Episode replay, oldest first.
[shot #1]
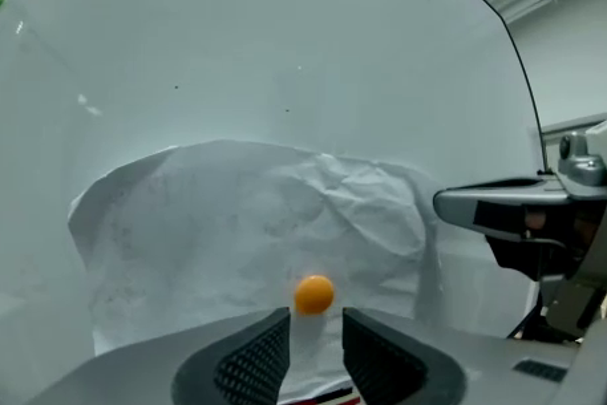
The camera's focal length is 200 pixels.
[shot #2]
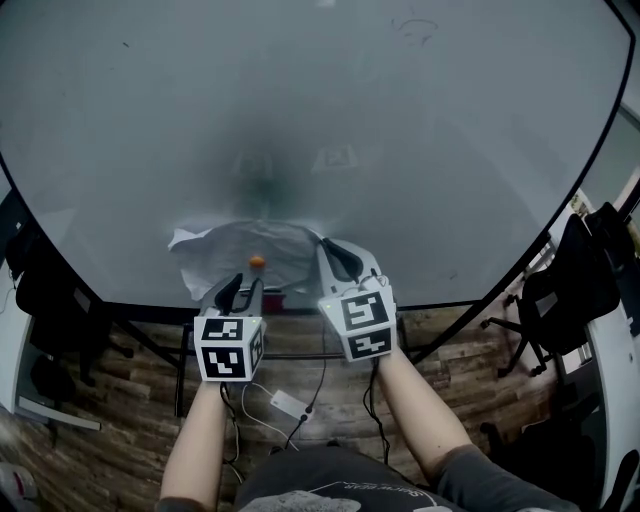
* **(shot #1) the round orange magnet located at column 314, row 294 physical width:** 0.029 meters
